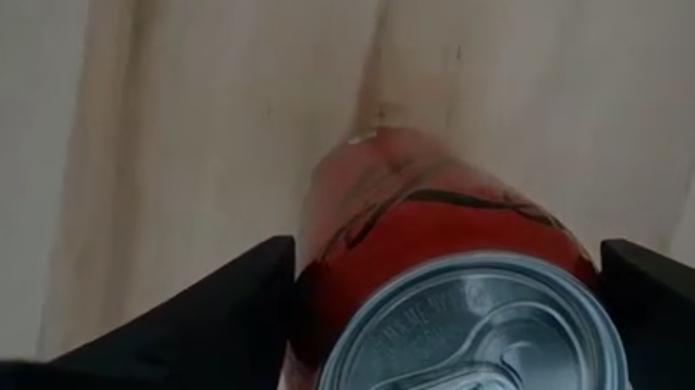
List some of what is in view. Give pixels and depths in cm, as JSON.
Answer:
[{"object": "red cola can", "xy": [447, 313], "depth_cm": 8.5}]

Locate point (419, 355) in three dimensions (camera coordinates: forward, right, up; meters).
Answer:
(0.086, 0.011, -0.024)

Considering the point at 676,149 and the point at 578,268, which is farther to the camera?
the point at 676,149

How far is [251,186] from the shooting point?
7.95 inches

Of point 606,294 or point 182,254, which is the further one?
point 182,254

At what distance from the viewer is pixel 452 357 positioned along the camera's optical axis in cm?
8.6

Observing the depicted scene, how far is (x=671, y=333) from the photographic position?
0.258ft

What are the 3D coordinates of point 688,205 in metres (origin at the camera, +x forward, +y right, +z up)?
(0.213, 0.137, -0.004)

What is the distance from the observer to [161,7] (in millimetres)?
185

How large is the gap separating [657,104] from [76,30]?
0.20m

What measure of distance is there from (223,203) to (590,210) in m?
0.14

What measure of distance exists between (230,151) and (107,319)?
0.247ft

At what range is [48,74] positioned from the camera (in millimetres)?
189

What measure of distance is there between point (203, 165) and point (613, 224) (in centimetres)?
15.5

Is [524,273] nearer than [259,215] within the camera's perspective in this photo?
Yes

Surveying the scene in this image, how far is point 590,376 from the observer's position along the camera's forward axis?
3.45 inches

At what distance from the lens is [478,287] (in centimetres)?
8.4

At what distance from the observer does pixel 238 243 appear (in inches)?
8.16
